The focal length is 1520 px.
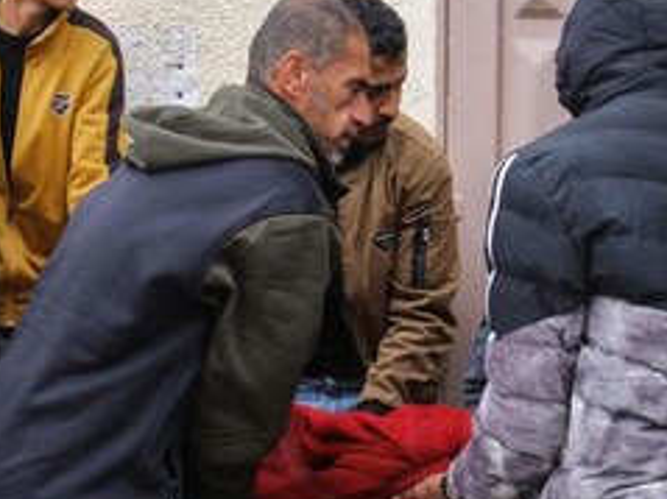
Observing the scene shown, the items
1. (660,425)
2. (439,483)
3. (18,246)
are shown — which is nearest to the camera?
(660,425)

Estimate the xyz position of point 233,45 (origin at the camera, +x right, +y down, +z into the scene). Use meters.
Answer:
(-0.29, -0.59, 4.44)

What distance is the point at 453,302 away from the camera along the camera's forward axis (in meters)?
4.01

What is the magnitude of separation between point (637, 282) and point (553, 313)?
0.14 meters

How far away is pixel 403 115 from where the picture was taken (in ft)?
12.9

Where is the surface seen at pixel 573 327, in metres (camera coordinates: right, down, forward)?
(0.37, 0.12, 2.40)

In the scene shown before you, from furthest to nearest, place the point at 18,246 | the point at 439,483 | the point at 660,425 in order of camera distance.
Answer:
1. the point at 18,246
2. the point at 439,483
3. the point at 660,425

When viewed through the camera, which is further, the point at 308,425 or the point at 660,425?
the point at 308,425

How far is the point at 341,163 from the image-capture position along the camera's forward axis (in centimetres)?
367

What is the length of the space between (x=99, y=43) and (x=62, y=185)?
39 centimetres

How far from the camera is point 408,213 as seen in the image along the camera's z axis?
12.0 ft

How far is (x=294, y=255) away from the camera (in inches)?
94.5

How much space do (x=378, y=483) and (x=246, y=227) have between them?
0.85m

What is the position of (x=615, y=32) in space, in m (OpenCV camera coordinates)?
(0.45, -0.35, 2.50)

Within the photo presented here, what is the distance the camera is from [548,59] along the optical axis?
3.99 meters

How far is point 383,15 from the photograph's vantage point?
3.46 meters

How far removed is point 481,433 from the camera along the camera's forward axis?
255cm

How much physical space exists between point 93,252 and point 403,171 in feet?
4.39

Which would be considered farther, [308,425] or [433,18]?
[433,18]

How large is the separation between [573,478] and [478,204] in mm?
1709

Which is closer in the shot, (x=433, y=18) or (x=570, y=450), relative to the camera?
(x=570, y=450)

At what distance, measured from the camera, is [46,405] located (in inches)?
96.2

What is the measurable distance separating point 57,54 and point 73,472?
1806 mm
